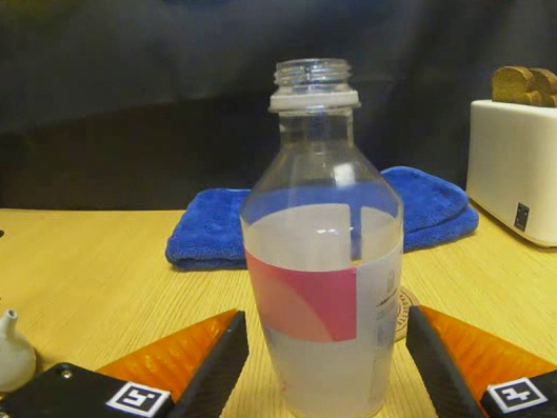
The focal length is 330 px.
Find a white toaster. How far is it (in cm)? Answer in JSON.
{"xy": [544, 152], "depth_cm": 27.9}
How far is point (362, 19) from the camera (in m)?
0.446
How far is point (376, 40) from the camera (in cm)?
45.7
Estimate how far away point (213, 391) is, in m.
0.086
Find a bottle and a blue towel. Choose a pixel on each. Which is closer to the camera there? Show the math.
Bottle: pixel (319, 217), depth ≈ 9.5 cm
Blue towel: pixel (436, 212), depth ≈ 35.2 cm
Depths: 9.5 < 35.2
Answer: bottle
